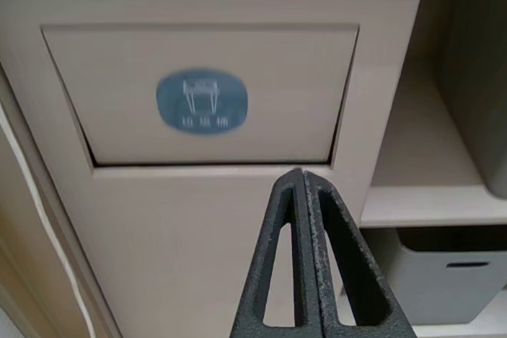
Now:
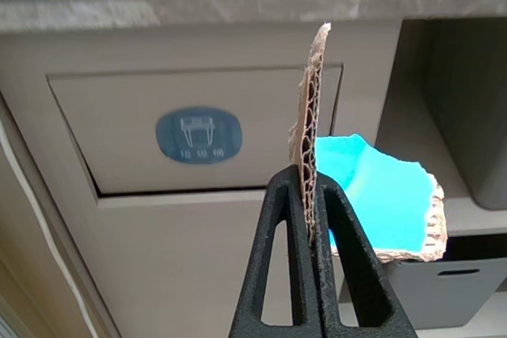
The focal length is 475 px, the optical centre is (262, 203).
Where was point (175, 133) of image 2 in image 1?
[177, 98]
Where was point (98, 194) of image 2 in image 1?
[94, 164]
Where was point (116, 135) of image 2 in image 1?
[114, 97]
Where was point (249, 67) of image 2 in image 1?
[259, 25]
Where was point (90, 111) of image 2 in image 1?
[87, 69]
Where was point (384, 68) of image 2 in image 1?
[403, 32]
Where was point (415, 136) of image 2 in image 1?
[427, 121]
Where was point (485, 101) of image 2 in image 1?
[504, 83]
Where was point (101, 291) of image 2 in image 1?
[95, 270]
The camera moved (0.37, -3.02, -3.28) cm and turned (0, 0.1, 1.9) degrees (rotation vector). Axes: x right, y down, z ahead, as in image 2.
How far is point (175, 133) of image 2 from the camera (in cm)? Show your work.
In image 1: (177, 98)
Lens distortion: small
Corrected for the turn = (177, 98) rotated by (0, -0.1, -1.9) degrees = (173, 101)
Disparity in y = 101 − 133 = -32 px
Pixels from centre = 101 − 203 = -102 px
Depth = (focal length × move down − pixels from centre × move ahead) / disparity = (475 × (-3.02) − (-102) × (-3.28)) / (-32) = (-1434.5 − 334.56) / (-32) = -1769.06 / (-32) = 55.3 cm
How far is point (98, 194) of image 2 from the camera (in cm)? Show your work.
In image 1: (94, 164)
Lens distortion: small
Corrected for the turn = (94, 164) rotated by (0, -0.1, -1.9) degrees = (92, 170)
Disparity in y = 170 − 194 = -24 px
Pixels from centre = 170 − 203 = -33 px
Depth = (focal length × move down − pixels from centre × move ahead) / disparity = (475 × (-3.02) − (-33) × (-3.28)) / (-24) = (-1434.5 − 108.24) / (-24) = -1542.74 / (-24) = 64.3 cm
